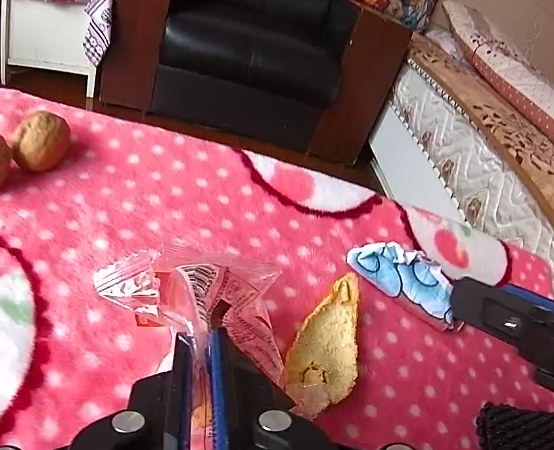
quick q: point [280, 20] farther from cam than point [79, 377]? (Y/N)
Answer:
Y
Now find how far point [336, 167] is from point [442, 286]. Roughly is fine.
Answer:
I'd say 119 cm.
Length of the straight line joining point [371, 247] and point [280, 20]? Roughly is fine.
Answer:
It's about 139 cm.
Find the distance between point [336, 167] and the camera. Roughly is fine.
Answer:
That's 138 cm.
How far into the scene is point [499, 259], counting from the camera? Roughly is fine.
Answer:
Looks like 30 cm.
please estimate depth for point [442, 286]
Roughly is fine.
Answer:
It's roughly 22 cm from the lens.
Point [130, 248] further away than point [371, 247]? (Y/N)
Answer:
N
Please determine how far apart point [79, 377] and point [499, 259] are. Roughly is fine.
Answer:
Roughly 31 cm.
